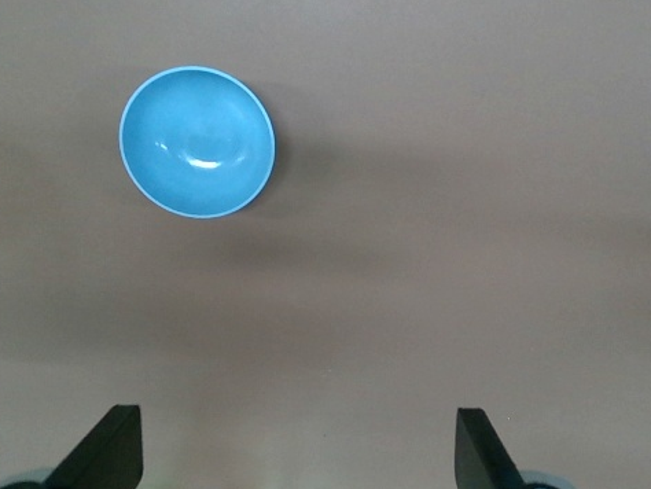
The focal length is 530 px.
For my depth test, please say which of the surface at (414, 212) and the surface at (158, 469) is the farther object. surface at (158, 469)
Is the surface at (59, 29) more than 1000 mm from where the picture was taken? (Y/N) N
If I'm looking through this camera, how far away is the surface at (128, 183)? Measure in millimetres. 524
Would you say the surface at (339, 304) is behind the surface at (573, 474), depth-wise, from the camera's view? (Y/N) N
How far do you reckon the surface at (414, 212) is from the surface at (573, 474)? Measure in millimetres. 422
